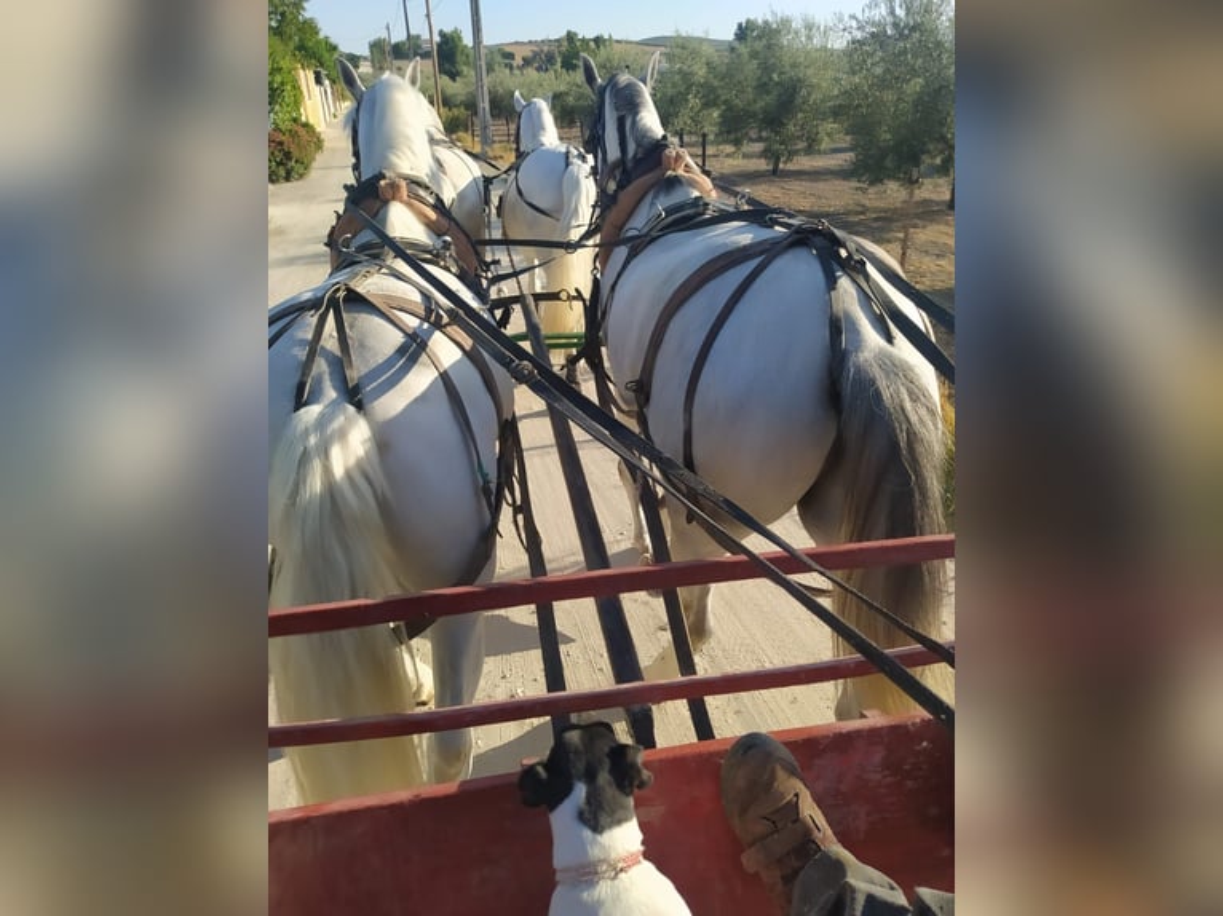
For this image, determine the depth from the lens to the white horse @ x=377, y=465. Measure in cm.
~195.6 cm
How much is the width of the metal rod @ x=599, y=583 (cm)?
~3.5 cm
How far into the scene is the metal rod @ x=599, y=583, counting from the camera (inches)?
~67.5 in
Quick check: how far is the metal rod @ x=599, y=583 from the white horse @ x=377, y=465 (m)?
~0.548 m
